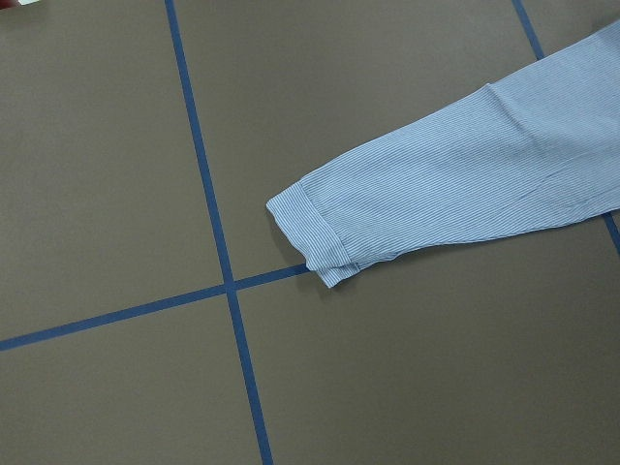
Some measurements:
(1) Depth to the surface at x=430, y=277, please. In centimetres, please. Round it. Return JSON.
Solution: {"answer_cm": 46}
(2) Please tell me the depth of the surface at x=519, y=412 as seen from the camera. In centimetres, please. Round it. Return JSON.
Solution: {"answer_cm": 43}
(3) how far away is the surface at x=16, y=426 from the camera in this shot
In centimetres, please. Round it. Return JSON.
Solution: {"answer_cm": 44}
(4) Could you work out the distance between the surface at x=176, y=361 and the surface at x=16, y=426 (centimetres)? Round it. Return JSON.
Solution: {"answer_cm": 17}
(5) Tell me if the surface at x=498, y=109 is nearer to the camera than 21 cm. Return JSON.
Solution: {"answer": false}
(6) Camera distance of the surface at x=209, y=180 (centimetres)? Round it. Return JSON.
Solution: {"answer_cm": 49}
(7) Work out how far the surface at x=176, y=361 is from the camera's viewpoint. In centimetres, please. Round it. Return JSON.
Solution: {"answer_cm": 45}
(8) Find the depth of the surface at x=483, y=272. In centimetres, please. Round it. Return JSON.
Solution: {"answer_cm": 46}
